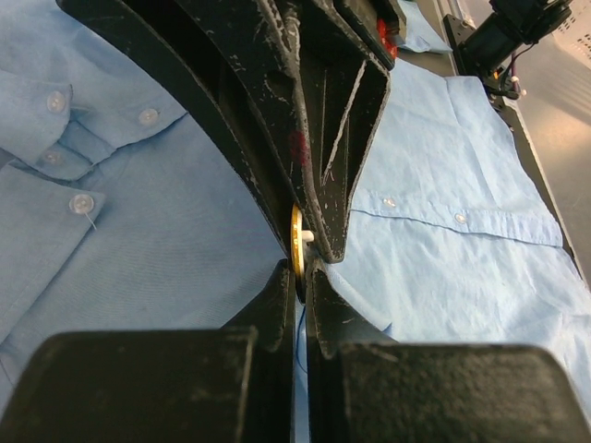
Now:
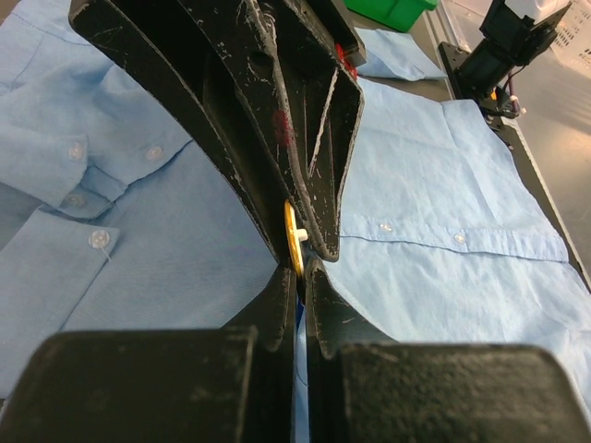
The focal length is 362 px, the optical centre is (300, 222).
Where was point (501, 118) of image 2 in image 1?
[503, 98]
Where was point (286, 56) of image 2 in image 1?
moved
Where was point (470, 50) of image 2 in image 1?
[475, 25]
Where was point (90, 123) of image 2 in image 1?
[71, 69]
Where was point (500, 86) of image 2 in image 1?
[504, 65]
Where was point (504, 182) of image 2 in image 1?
[504, 163]
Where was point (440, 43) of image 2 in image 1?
[444, 16]
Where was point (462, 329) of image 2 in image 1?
[461, 310]
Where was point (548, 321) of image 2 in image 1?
[542, 305]
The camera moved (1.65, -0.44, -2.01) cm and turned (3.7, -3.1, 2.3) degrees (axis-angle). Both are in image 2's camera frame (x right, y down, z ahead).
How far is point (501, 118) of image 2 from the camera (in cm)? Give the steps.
Match in image 1: (503, 98)
Lens distortion: small
With the camera's turn undone = (503, 98) rotated by (-3.7, 3.1, -2.3) degrees = (520, 112)
Disparity in x = 520 - 501 = 19 px
Pixels from centre = 520 - 300 = 220 px
Depth = (focal length * move right - pixels from centre * move ahead) / disparity = (362 * 1.65 - 220 * (-2.01)) / 19 = (597.3 - (-442.2)) / 19 = 1039.5 / 19 = 54.7 cm
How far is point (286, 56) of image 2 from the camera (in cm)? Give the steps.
Match in image 1: it moved, so can't triangulate
Estimated depth ≈ 14.1 cm
